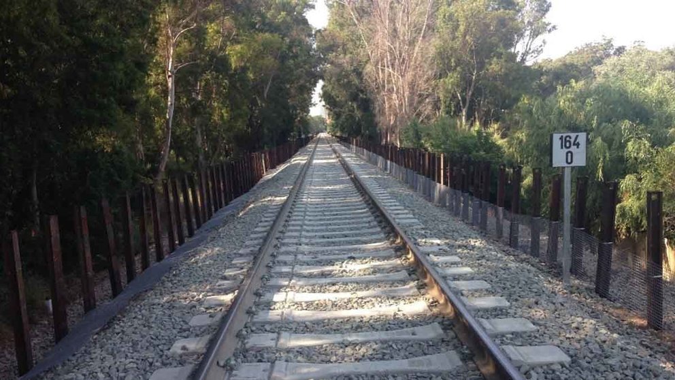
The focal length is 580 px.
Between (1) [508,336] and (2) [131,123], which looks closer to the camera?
(1) [508,336]

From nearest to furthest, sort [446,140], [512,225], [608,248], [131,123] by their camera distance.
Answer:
1. [608,248]
2. [512,225]
3. [131,123]
4. [446,140]

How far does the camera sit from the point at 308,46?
5909 centimetres

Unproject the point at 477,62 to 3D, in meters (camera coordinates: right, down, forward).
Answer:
(12.62, -11.51, 52.19)

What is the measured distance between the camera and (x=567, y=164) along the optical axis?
701 cm

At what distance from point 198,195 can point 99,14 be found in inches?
210

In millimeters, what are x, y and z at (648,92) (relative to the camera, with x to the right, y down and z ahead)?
(11177, -3481, 20766)

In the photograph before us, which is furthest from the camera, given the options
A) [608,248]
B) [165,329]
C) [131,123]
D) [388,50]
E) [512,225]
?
[388,50]

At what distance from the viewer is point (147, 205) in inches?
661

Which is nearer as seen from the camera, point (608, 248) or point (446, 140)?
point (608, 248)

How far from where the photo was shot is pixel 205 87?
98.1ft

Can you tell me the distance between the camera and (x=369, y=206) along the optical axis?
14289mm

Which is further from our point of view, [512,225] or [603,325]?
[512,225]

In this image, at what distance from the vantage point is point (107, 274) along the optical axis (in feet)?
46.3

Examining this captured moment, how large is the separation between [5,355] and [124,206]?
8.98 feet

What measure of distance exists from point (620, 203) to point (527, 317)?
13.2 meters

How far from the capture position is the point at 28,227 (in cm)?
1454

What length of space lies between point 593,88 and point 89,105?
60.9ft

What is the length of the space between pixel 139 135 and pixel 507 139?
1601cm

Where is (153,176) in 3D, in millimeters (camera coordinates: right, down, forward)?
(-8234, -624, 25875)

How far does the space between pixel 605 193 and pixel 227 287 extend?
4908 millimetres

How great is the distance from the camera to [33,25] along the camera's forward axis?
444 inches

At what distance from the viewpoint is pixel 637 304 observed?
258 inches
